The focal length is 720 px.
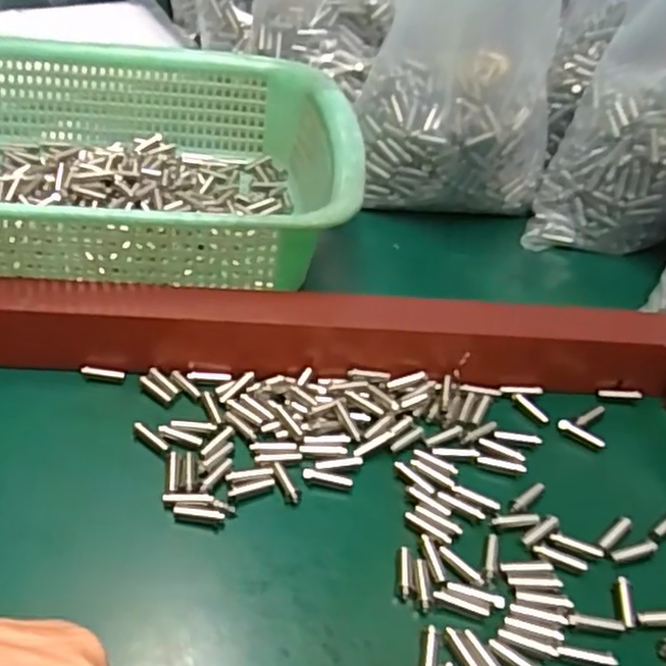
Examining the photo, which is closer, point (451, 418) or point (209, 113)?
point (451, 418)

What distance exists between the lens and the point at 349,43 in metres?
0.522

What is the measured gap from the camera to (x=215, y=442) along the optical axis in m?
0.324

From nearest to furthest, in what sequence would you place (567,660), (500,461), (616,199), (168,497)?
(567,660), (168,497), (500,461), (616,199)

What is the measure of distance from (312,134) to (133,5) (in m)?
0.346

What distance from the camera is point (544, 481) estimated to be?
1.081 ft

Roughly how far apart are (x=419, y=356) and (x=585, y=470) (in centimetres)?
9.3

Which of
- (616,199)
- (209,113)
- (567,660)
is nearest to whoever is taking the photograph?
(567,660)

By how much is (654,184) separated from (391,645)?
0.319 meters

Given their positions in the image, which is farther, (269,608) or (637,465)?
(637,465)

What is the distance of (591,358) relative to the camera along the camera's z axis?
371 millimetres

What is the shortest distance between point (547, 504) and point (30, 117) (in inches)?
16.41

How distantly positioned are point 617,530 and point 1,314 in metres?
0.291

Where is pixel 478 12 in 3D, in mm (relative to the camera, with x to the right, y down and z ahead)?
(92, -204, 471)

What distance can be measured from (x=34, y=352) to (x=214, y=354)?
88mm

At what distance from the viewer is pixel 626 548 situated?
305 mm

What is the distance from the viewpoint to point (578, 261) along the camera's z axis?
494 mm

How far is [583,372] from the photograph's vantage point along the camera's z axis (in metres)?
0.376

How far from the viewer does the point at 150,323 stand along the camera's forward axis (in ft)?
1.110

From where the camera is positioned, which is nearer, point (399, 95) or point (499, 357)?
point (499, 357)

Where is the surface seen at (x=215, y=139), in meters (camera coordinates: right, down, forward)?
(-0.086, -0.140, 0.522)

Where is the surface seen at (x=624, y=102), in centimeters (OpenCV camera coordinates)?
(17.3, -13.7, 44.4)

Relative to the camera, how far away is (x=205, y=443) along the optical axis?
324mm
